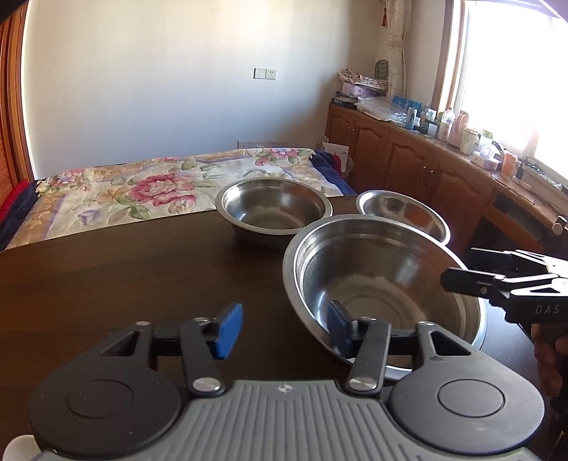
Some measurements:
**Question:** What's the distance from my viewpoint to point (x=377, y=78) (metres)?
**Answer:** Roughly 1.871 m.

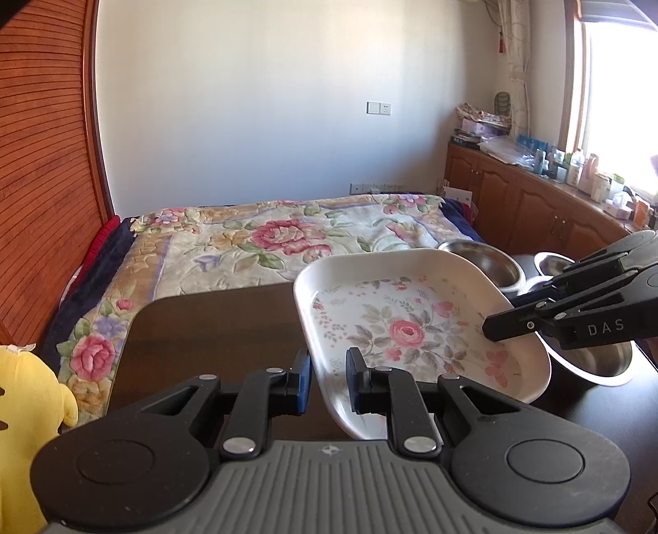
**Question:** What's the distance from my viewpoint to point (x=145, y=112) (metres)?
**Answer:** Roughly 1.480 m.

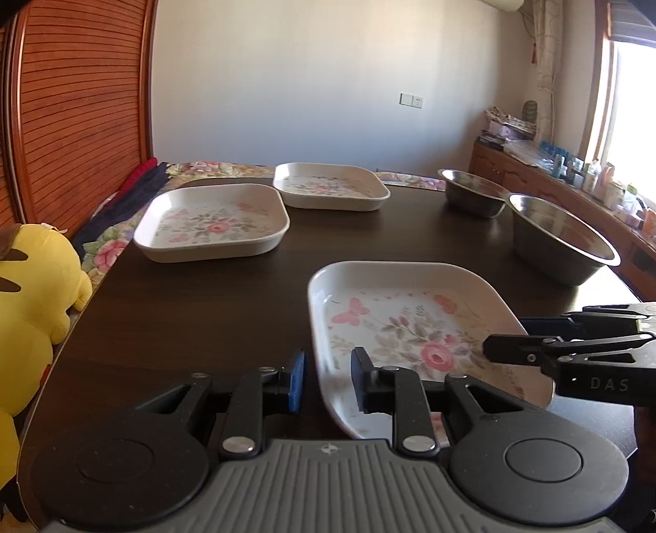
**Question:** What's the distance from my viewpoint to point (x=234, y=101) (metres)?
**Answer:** Roughly 1.744 m.

